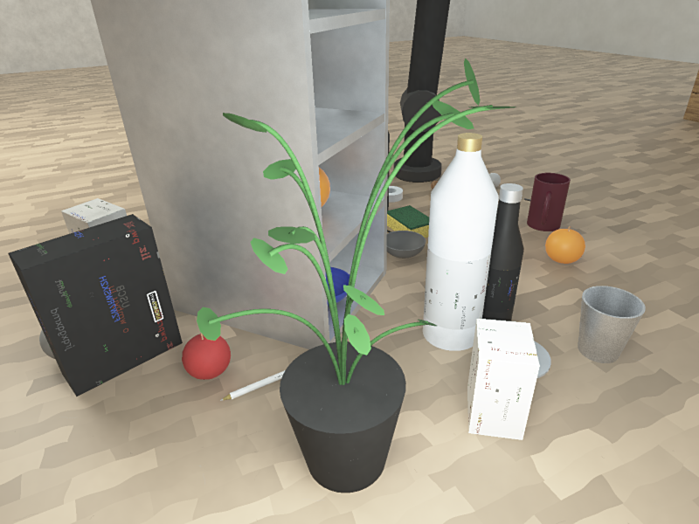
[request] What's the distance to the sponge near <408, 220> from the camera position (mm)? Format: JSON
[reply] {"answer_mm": 1025}
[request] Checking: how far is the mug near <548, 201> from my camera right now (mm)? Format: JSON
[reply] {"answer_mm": 976}
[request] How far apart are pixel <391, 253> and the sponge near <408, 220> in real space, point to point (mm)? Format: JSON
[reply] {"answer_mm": 121}
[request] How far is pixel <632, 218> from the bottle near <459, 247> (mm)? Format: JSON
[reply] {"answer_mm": 681}
